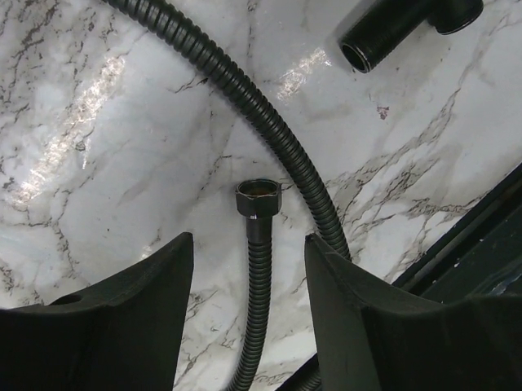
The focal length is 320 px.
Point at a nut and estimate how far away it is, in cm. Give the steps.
Location: (258, 195)
Endpoints: (236, 198), (281, 198)
Apparent span = 281 − 236 = 45 px
Actual span ≈ 2.3 cm
Depth = focal length × actual span ÷ apparent span = 320 × 2.3 ÷ 45 = 16.4 cm
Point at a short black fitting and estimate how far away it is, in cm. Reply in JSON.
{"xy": [388, 22], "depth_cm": 13.9}
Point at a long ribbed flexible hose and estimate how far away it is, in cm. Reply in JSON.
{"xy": [157, 15], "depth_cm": 12.4}
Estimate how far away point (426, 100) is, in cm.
17.9
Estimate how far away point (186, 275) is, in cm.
13.3
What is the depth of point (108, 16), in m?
0.129
